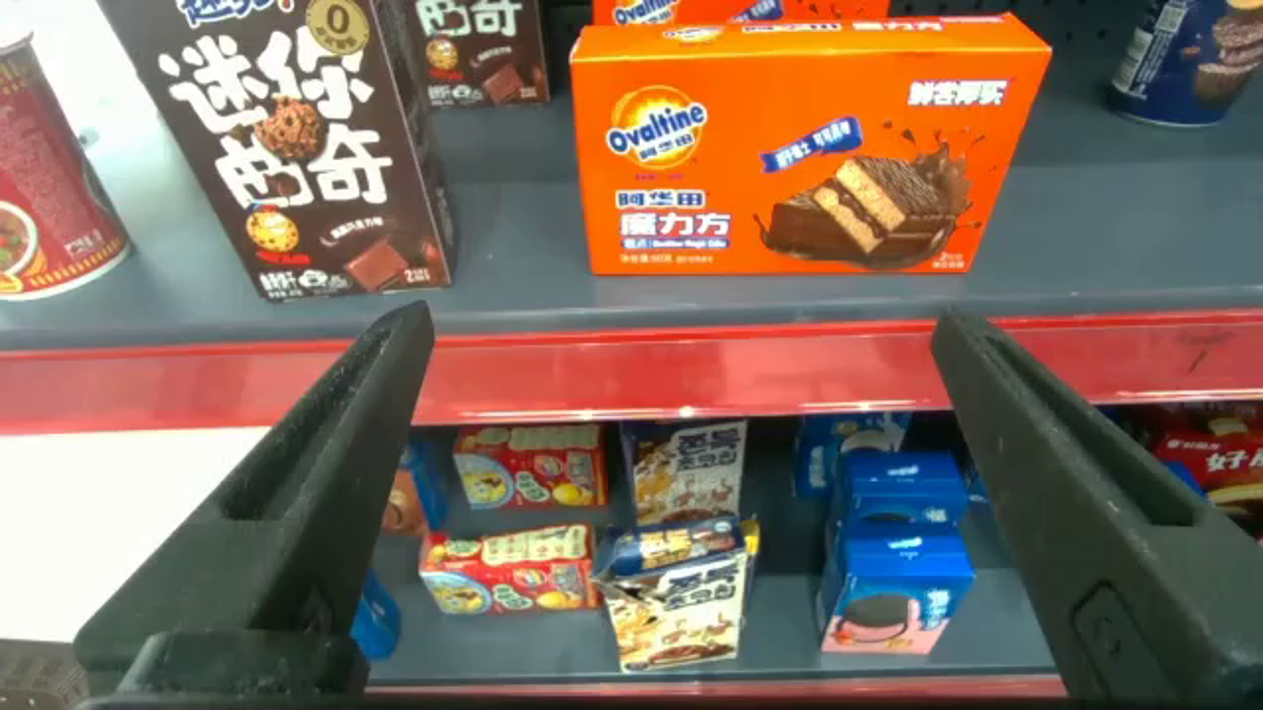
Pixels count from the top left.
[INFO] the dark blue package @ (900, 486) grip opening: 0.056 m.
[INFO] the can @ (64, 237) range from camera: 0.287 m.
